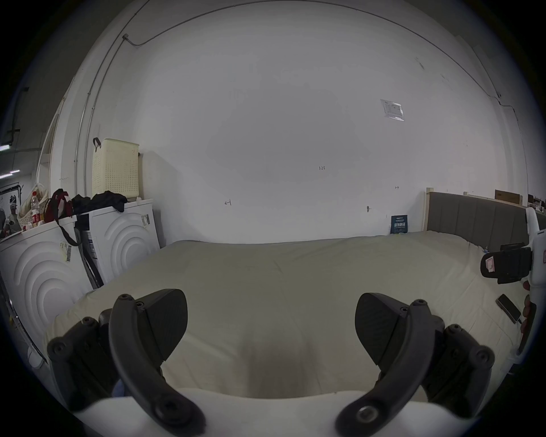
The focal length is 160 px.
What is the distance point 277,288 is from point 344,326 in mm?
260

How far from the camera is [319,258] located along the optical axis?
73.6 centimetres

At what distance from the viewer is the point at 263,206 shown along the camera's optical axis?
42.03 inches

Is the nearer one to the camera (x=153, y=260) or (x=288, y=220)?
(x=153, y=260)

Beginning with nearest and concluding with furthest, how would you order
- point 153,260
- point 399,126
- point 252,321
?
point 252,321 → point 153,260 → point 399,126

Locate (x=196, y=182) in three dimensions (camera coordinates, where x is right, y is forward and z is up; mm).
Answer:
(-554, 1069, 266)

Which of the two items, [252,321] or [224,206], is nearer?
[252,321]

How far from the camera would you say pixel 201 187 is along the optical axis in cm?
107.3

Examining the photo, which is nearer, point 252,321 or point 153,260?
point 252,321

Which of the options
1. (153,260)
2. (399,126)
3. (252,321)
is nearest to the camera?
(252,321)

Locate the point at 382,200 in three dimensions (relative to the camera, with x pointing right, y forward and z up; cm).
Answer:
(79.4, 100.3, 13.5)

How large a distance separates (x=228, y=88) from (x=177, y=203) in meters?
0.969

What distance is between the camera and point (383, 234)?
1.050 m

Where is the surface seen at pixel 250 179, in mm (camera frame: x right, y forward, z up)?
(-154, 1041, 264)

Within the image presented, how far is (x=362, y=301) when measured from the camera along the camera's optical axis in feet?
0.271

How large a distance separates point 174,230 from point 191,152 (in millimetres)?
634

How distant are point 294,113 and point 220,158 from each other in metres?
0.592

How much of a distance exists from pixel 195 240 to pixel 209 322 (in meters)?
0.896

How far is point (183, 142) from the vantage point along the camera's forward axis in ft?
3.336

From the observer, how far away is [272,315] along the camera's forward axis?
39.1cm

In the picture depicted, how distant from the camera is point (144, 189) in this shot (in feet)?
3.652

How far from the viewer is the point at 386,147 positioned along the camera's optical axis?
0.923 metres

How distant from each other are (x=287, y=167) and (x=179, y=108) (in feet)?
3.373
